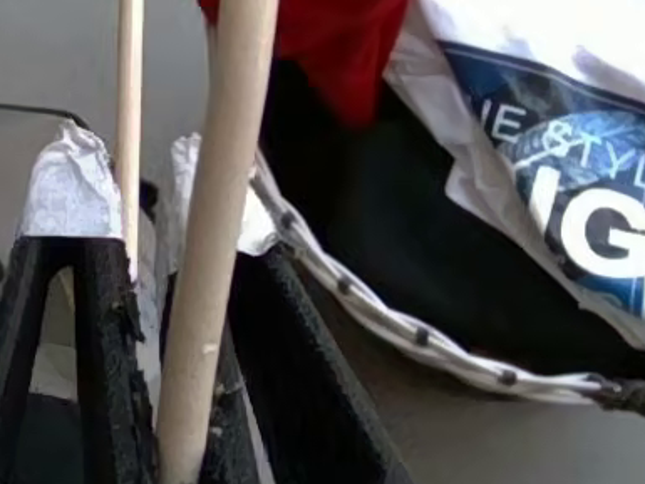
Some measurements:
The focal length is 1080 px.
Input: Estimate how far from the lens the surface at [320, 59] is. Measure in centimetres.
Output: 57 centimetres
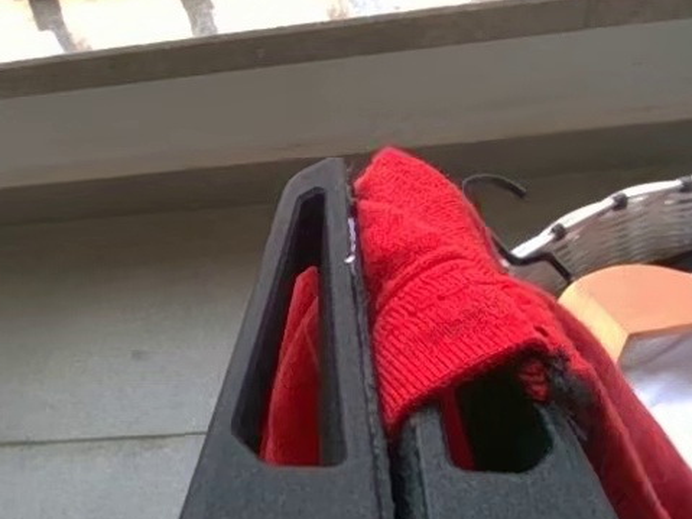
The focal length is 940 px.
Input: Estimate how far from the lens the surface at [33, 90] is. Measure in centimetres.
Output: 78 centimetres
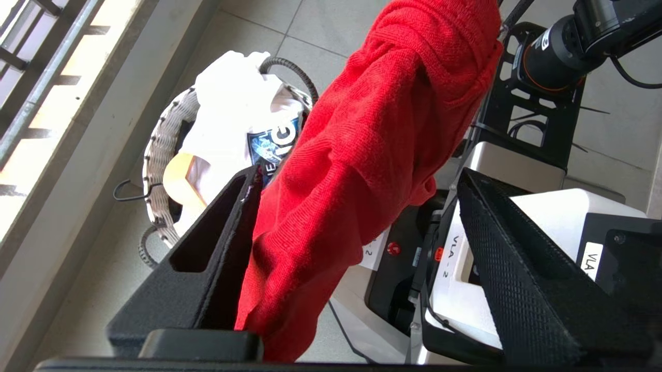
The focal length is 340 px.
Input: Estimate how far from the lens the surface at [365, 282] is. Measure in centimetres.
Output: 69 centimetres
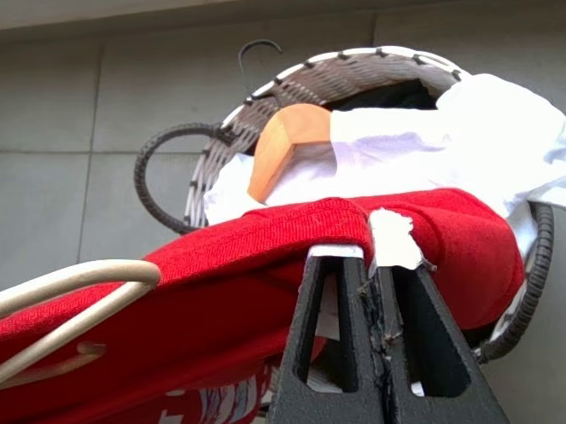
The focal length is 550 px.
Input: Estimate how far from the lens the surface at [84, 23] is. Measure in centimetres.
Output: 114 centimetres
